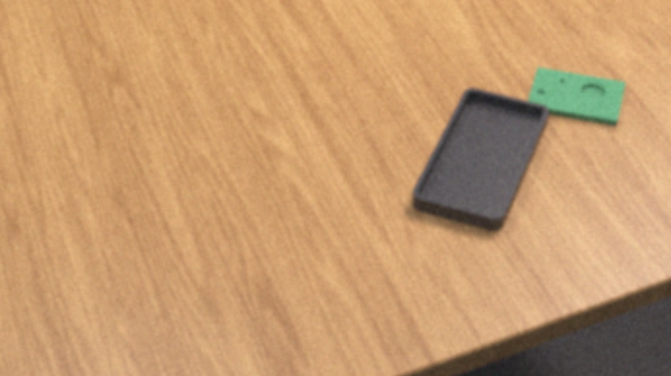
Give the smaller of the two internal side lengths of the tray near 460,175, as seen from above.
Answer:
~0.081 m.
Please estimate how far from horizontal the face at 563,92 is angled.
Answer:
~1°.
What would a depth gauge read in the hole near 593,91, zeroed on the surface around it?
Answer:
~0.005 m.
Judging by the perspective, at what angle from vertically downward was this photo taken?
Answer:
~45°.
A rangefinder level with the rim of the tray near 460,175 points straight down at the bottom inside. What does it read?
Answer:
~0.013 m.
